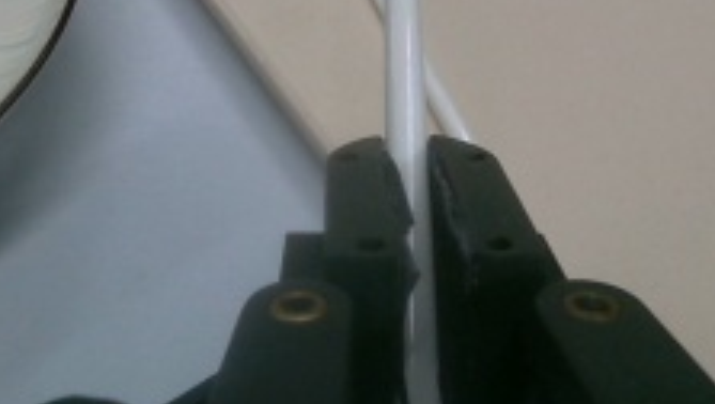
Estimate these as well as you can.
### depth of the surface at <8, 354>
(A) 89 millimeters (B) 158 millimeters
B

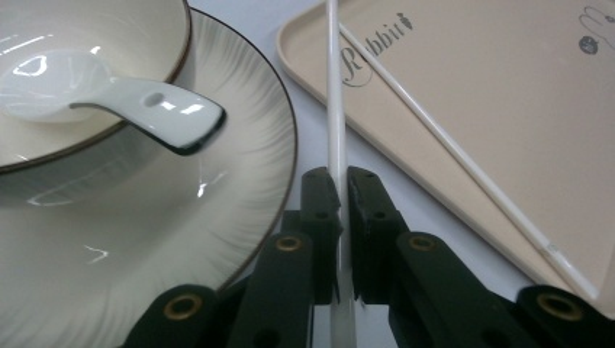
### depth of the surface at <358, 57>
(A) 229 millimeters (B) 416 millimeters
A

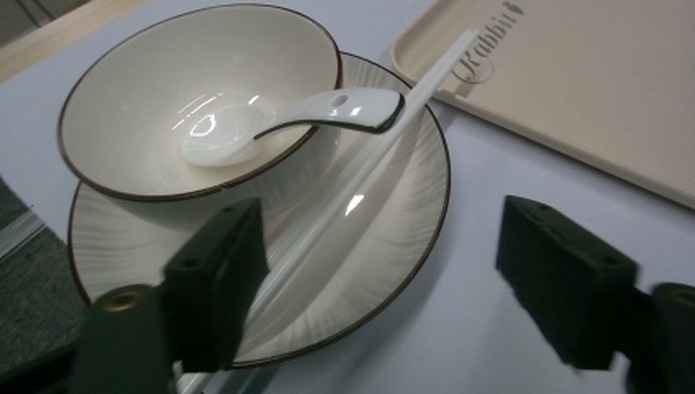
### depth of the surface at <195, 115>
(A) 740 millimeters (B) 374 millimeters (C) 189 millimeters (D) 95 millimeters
C

